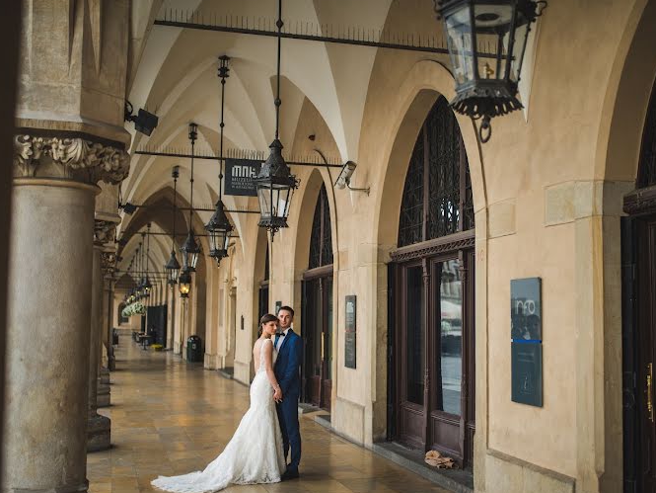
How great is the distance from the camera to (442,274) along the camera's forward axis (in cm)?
923

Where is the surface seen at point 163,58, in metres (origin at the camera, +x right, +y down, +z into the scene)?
(-2.30, -2.63, 10.80)

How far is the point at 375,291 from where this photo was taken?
10.5 metres

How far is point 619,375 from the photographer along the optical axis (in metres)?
5.56

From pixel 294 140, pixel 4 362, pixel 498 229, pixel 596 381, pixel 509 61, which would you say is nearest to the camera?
pixel 4 362

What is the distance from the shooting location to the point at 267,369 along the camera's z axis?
819cm

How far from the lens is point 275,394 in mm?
8139

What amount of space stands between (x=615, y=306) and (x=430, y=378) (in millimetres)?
3998

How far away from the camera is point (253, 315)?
66.7ft

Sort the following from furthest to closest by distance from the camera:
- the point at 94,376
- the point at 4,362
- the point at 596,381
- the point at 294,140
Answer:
the point at 294,140
the point at 94,376
the point at 596,381
the point at 4,362

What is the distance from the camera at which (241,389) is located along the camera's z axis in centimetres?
1869

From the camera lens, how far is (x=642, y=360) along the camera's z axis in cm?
555

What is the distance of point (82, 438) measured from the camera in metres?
4.80

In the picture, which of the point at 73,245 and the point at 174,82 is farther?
the point at 174,82

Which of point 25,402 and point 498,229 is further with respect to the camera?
point 498,229

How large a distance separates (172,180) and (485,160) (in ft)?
63.2

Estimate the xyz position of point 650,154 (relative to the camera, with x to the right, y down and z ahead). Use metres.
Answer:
(2.44, -0.69, 5.62)

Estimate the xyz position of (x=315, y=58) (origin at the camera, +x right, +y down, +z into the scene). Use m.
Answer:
(-0.18, -2.66, 10.81)

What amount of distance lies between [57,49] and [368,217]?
6.62 m

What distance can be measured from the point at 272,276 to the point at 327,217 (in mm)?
3242

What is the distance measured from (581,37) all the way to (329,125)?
6.01 meters

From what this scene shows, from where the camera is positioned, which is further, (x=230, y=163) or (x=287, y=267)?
(x=287, y=267)

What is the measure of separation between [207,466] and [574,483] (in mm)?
4168
